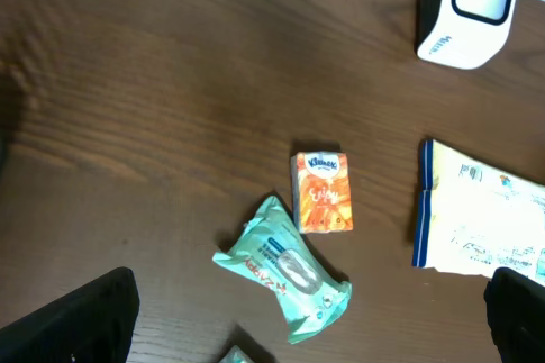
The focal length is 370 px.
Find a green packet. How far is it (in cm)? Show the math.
Pixel: (269, 256)
Edges: (245, 229), (332, 322)
Span in the image = √((332 - 245)² + (322 - 229)²) = 127 px
Physical span ≈ 10.9 cm
Depth = focal length × physical span / span in the image = 370 × 10.9 / 127 = 31.8 cm
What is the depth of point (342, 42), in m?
0.409
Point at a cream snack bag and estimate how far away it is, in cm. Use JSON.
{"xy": [491, 215], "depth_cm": 37.4}
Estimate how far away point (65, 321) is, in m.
0.071
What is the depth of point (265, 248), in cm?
30.9
